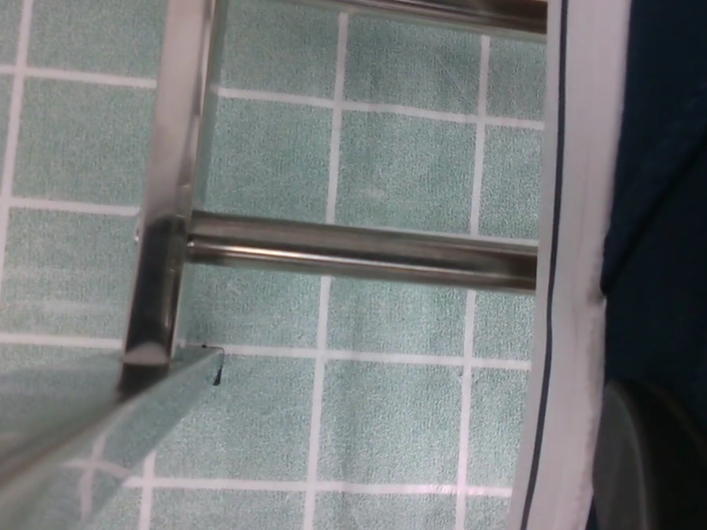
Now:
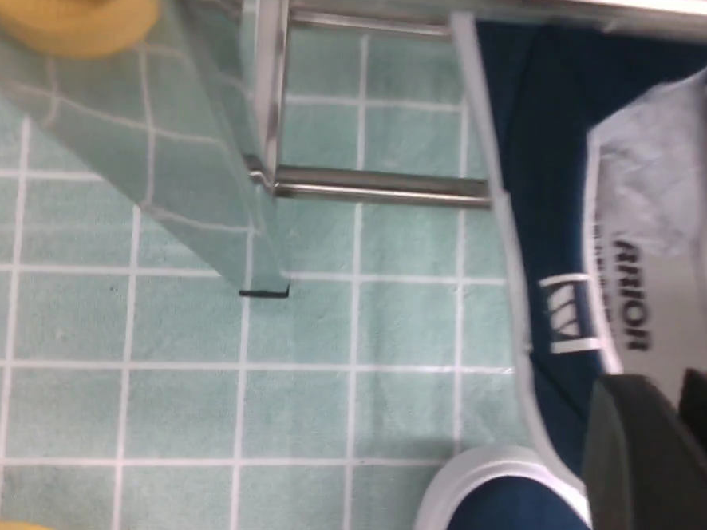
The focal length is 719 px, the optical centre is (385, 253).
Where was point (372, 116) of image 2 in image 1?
[351, 124]
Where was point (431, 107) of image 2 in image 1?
[435, 115]
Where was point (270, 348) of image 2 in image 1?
[191, 456]
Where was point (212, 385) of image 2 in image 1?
[102, 510]
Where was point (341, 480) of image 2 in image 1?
out of view
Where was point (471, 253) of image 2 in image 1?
[485, 323]
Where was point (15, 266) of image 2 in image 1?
out of view
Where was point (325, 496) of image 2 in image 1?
out of view
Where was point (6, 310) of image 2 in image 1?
out of view
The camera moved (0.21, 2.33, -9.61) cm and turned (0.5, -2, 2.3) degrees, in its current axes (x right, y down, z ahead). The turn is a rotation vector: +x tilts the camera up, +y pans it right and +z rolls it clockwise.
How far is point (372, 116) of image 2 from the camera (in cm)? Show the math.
Same point in image 1: (351, 124)
Lens distortion: small
With the camera's turn undone = (351, 124) rotated by (-0.5, 2, -2.3) degrees = (371, 132)
Shift in y = 132 - 116 = 16 px
Pixels from centre = 132 - 253 = -121 px
Depth = (focal length * move down - pixels from centre * move ahead) / shift = (719 * 2.33 - (-121) * (-9.61)) / 16 = (1675.27 - 1162.81) / 16 = 512.46 / 16 = 32.0 cm
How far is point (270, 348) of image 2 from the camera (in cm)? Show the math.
Same point in image 1: (191, 456)
Lens distortion: small
With the camera's turn undone = (191, 456) rotated by (-0.5, 2, -2.3) degrees = (226, 468)
Shift in y = 468 - 348 = 120 px
Pixels from centre = 468 - 253 = 215 px
Depth = (focal length * move down - pixels from centre * move ahead) / shift = (719 * 2.33 - 215 * (-9.61)) / 120 = (1675.27 - (-2066.15)) / 120 = 3741.42 / 120 = 31.2 cm
